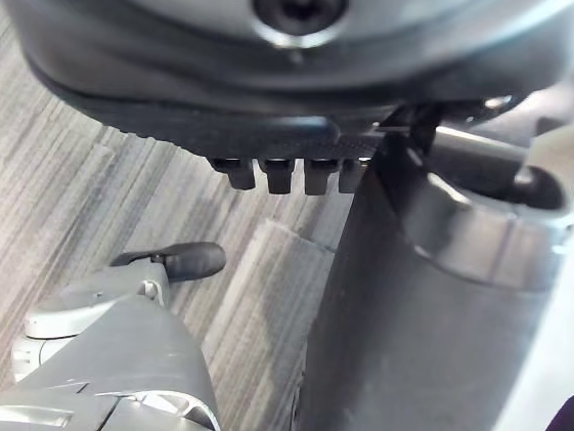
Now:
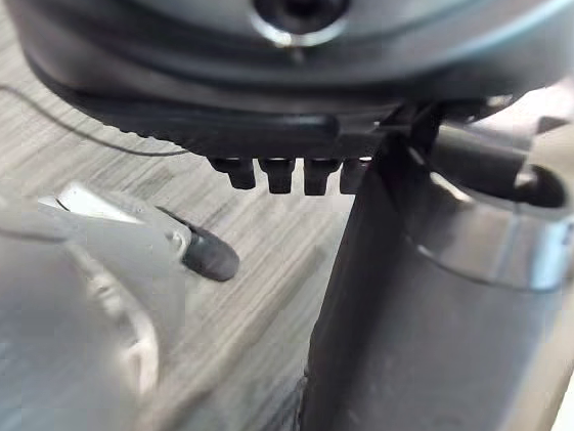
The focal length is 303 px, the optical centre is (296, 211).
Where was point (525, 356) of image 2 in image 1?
moved
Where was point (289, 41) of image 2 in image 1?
moved
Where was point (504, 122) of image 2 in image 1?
moved
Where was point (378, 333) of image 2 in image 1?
on the gripper
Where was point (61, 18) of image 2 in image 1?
on the gripper
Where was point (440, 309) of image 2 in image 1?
moved
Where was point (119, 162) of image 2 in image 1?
hidden
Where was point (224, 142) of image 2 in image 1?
on the gripper
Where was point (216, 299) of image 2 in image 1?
hidden
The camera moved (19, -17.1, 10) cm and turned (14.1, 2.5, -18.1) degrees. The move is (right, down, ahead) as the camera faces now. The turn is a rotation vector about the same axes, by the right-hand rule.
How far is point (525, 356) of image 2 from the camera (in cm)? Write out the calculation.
Match in image 1: it moved, so can't triangulate
Estimated depth ≈ 4.8 cm
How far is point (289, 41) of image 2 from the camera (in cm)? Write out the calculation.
Match in image 1: it moved, so can't triangulate
Estimated depth ≈ 4.5 cm
